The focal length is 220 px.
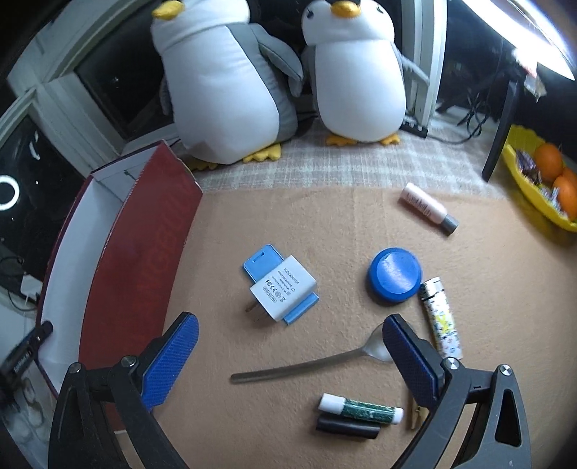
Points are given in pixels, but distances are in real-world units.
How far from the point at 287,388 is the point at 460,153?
14.51 inches

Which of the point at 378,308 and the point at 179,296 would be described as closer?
the point at 378,308

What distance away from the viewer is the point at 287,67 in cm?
19.4

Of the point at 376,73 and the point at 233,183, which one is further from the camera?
the point at 233,183

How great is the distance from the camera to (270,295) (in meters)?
0.174

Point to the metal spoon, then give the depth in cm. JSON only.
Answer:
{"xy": [310, 364], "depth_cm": 16.6}

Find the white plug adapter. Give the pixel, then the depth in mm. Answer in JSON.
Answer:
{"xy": [283, 293], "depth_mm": 173}

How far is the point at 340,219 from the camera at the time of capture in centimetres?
22.2

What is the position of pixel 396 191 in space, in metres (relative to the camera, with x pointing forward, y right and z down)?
(0.223, 0.121, -0.066)

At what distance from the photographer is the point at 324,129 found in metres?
0.296

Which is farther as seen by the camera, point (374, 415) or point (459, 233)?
point (459, 233)

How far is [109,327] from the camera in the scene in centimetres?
13.7

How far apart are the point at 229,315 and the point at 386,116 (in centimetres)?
28.1

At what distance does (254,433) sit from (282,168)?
29.7 centimetres

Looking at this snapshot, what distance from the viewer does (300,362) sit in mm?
171

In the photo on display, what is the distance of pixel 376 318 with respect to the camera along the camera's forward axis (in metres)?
0.174

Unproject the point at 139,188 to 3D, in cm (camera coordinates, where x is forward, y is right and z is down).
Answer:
(17.2, -14.3, -5.9)

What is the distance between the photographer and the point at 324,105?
0.744 ft

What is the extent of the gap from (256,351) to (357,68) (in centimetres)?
30.0
